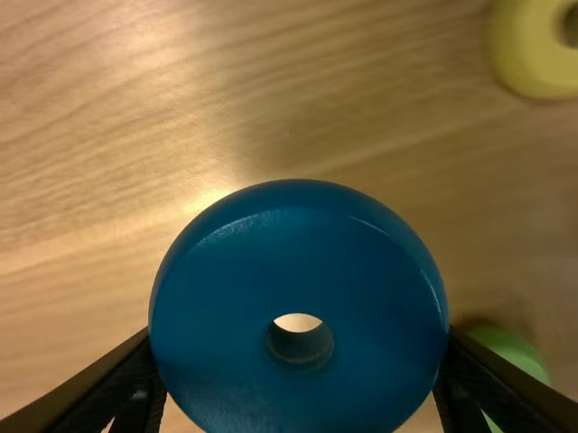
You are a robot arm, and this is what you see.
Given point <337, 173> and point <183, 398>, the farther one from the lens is point <337, 173>.
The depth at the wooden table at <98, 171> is 6.2 inches.
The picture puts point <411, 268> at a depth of 2.7 inches.
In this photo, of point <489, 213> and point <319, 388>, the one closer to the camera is point <319, 388>.
